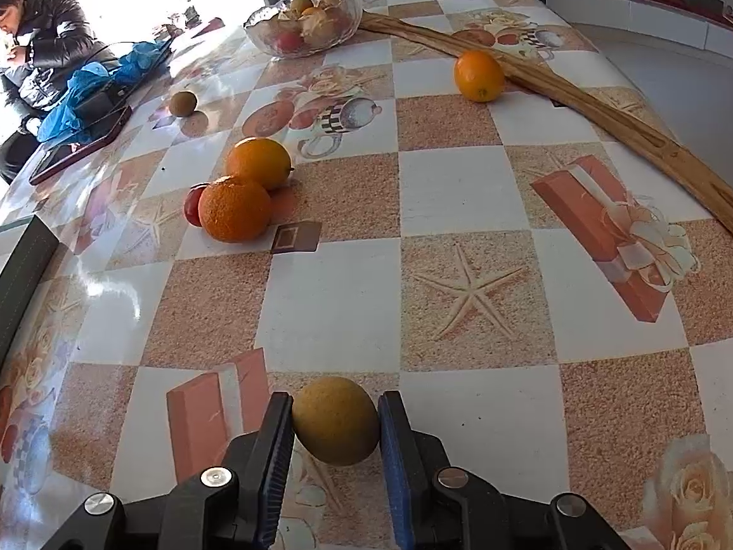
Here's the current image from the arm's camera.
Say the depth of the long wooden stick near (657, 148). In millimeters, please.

152 millimeters

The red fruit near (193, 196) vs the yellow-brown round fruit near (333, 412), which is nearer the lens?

The yellow-brown round fruit

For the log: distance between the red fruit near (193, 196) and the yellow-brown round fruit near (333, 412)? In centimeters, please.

15.7 centimeters

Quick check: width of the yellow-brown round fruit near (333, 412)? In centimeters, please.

2.4 centimeters

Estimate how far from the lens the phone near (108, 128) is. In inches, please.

14.6 inches

